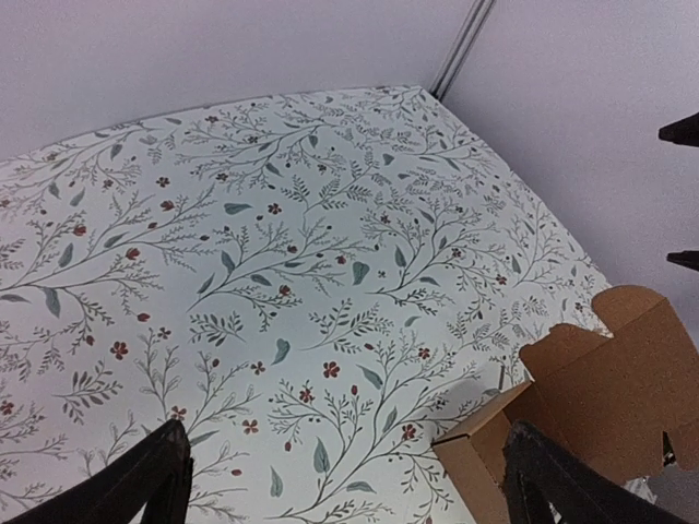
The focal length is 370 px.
Q: If the hand keeps moving straight where it points, how far until the fingertips are level with the box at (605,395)? Measure in cm.
A: about 12.4 cm
Q: What's the approach distance from the fingertips to the floral cloth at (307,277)? Measure in cm.
A: about 28.4 cm
Q: Test item: indicate whether the floral cloth is located left or right of the gripper.
A: left
Q: Measure the sideways offset of the box from the jaws. Measure in cm.
A: 23.1 cm right
